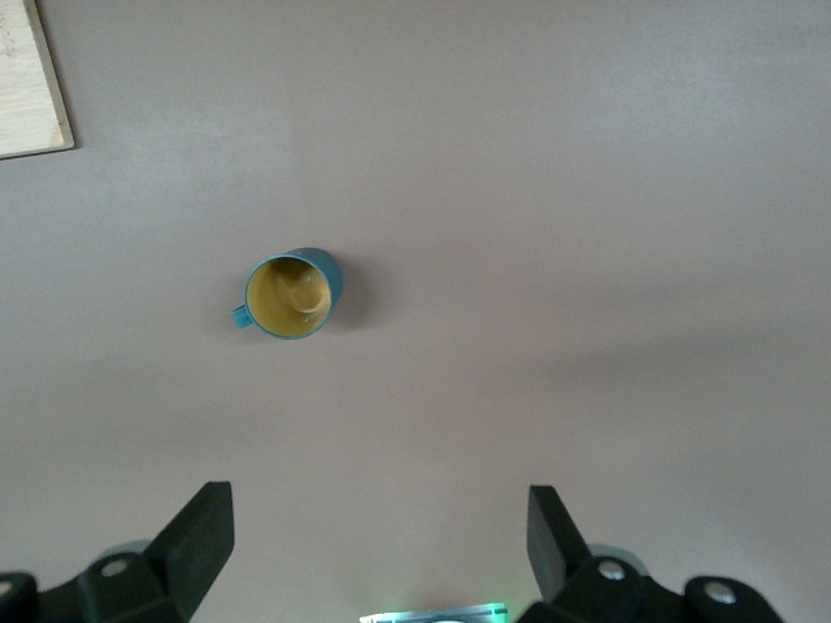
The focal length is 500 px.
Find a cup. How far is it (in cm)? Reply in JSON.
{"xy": [292, 291], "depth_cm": 56.0}
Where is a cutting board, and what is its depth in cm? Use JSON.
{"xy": [33, 116], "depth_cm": 51.5}
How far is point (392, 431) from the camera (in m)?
0.605
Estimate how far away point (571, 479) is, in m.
0.621
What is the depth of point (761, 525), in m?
0.638
